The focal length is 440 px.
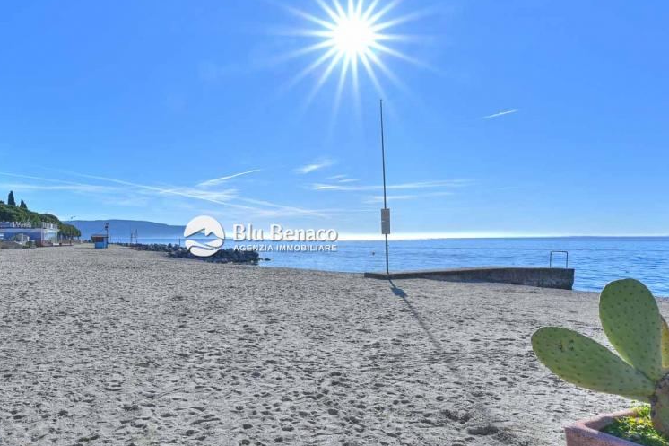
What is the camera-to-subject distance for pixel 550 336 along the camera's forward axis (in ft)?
9.02

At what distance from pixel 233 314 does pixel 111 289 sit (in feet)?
24.6

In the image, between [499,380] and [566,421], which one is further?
[499,380]

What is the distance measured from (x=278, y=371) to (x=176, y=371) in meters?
1.53

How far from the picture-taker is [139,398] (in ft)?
16.7

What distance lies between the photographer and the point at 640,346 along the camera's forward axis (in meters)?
2.65

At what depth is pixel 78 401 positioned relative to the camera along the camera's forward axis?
16.0ft

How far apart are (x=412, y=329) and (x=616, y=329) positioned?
7.34 m

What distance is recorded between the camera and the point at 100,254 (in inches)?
1848

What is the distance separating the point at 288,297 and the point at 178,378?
8773mm

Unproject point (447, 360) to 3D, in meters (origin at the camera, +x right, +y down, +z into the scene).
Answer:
(1.73, 2.24, 7.45)

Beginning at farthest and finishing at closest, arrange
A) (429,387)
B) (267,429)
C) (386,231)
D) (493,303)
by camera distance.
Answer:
(386,231)
(493,303)
(429,387)
(267,429)

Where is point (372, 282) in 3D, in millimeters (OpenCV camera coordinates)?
(1495, 2746, 20396)

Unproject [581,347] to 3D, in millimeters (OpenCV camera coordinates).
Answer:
(1315, 698, 2679)

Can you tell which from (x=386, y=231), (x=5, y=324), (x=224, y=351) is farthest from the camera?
(x=386, y=231)

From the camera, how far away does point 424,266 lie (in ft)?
191

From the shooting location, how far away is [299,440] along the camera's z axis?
4.31 m

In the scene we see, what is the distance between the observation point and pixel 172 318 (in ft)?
34.3

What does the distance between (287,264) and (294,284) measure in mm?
33054

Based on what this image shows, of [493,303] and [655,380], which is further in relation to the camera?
[493,303]

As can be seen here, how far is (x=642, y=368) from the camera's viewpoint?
2611mm

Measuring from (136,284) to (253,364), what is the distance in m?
13.3
